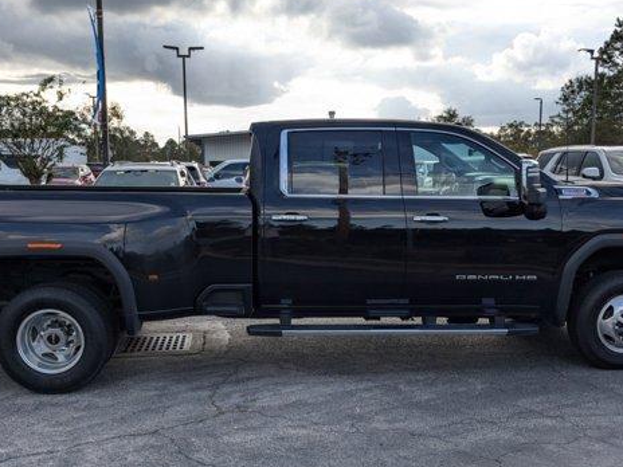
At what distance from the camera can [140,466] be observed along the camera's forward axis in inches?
155

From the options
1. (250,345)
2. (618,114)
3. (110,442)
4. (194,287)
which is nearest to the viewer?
(110,442)

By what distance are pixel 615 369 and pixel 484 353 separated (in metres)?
1.09

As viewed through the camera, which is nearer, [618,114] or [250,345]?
[250,345]

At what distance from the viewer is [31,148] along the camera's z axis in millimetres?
16281

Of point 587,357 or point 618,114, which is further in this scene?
point 618,114

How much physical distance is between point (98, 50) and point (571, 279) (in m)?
13.6

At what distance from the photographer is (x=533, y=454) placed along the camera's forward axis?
411 centimetres

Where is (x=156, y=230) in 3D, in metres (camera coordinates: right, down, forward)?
(-1.15, -0.02, 5.19)

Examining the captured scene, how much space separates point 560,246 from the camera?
18.2 ft

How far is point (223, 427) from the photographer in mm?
4509

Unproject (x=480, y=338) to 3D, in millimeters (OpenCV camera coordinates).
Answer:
(1642, 1029, 6836)

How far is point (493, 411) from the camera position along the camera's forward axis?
4.84 meters

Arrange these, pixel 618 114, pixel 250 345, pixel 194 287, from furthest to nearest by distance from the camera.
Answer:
pixel 618 114
pixel 250 345
pixel 194 287

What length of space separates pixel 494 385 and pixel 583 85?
57.2m

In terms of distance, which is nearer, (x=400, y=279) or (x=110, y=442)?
(x=110, y=442)

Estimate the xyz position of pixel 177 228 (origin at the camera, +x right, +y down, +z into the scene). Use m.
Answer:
(-1.00, -0.03, 5.23)

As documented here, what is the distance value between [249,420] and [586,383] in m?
2.68

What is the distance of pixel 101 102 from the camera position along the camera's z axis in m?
16.1

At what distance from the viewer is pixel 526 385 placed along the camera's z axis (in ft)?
17.7

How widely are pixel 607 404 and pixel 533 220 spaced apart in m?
1.47

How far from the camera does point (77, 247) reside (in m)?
5.08

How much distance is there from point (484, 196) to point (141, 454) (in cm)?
317
